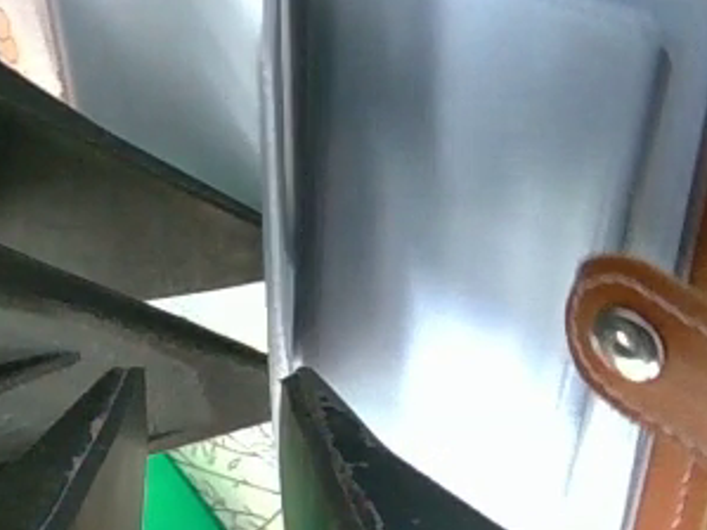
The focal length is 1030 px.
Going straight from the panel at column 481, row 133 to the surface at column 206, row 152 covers 70 mm.
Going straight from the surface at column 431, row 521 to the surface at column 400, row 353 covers 100 mm.
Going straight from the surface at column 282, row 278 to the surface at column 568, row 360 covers 53 mm.
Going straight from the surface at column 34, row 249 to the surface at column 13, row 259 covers 48 mm.
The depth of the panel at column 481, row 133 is 158 mm.
